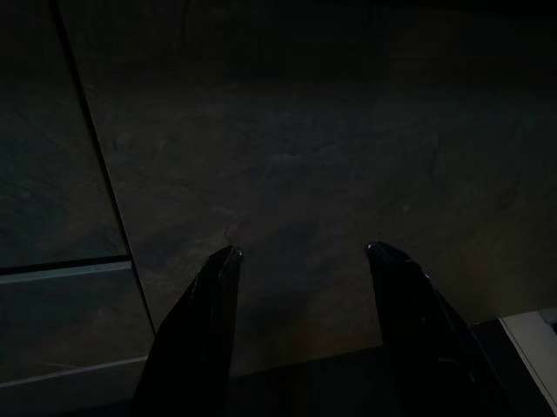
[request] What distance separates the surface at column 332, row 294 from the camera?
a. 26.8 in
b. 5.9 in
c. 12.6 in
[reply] c
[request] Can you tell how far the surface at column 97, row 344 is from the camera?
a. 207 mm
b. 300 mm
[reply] b
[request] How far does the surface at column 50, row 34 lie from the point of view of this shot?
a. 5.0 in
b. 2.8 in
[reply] a
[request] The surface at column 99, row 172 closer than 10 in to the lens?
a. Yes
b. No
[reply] a
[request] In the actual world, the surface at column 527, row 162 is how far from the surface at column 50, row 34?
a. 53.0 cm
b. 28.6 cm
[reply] b
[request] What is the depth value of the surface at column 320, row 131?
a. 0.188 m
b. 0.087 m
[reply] a
